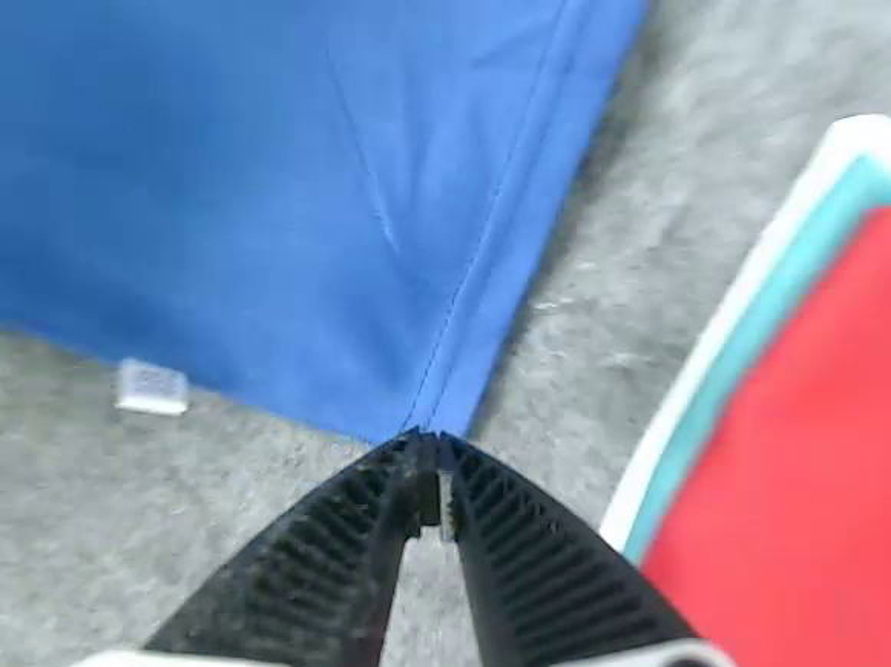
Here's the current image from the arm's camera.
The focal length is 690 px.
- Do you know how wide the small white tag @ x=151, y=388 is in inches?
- 0.7 inches.
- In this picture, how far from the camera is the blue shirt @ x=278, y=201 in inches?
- 7.1 inches.
